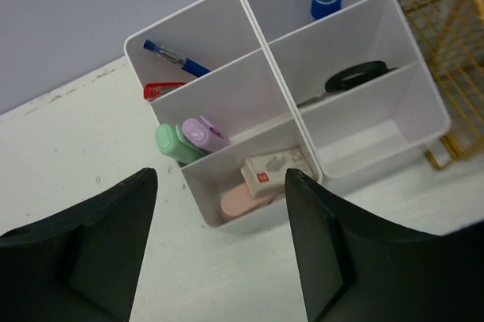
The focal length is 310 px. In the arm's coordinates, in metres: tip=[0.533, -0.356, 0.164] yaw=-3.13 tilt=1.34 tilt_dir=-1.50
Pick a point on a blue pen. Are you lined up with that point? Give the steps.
Blue pen: pixel (191, 67)
Where the gripper would land if lowered vertically: (259, 216)
Gap right in the picture ≈ -0.042 m
Gap up in the picture ≈ 0.114 m
Picture right, in the arm's axes = (cos(yaw), sin(yaw)) = (cos(-3.13), sin(-3.13)) = (-1.000, -0.012)
Picture up, in the arm's axes = (-sin(yaw), cos(yaw)) = (0.012, -1.000)
Move = gap right × picture right + gap up × picture up = -0.042 × (-1.000, -0.012) + 0.114 × (0.012, -1.000) = (0.043, -0.113) m
New position = tip + move = (0.533, -0.356) + (0.043, -0.113) = (0.576, -0.469) m
Length of the move = √(0.043² + (-0.113)²) = 0.121 m
Lined up (within 0.02 m)? 0.121 ≥ 0.02, so no
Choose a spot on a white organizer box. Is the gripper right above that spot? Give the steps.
White organizer box: pixel (271, 57)
Where the gripper would land if lowered vertically: (259, 216)
Gap right in the picture ≈ 0.025 m
Gap up in the picture ≈ 0.097 m
Picture right, in the arm's axes = (cos(yaw), sin(yaw)) = (cos(-3.13), sin(-3.13)) = (-1.000, -0.012)
Picture up, in the arm's axes = (-sin(yaw), cos(yaw)) = (0.012, -1.000)
Move = gap right × picture right + gap up × picture up = 0.025 × (-1.000, -0.012) + 0.097 × (0.012, -1.000) = (-0.024, -0.097) m
New position = tip + move = (0.533, -0.356) + (-0.024, -0.097) = (0.509, -0.453) m
Length of the move = √((-0.024)² + (-0.097)²) = 0.100 m
Lined up (within 0.02 m)? 0.100 ≥ 0.02, so no
